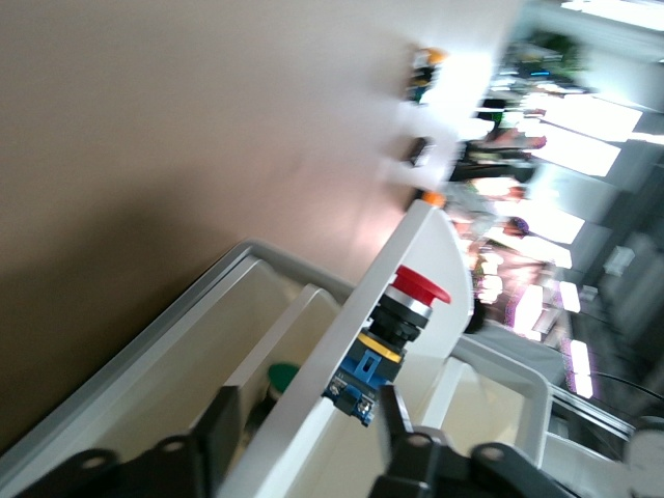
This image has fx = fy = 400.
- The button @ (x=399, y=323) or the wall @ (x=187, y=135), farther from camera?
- the wall
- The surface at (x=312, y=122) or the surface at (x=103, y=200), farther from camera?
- the surface at (x=312, y=122)
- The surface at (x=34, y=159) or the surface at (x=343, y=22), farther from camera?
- the surface at (x=343, y=22)
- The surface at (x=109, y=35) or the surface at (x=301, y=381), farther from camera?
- the surface at (x=109, y=35)
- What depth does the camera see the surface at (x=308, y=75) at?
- 14.2 inches
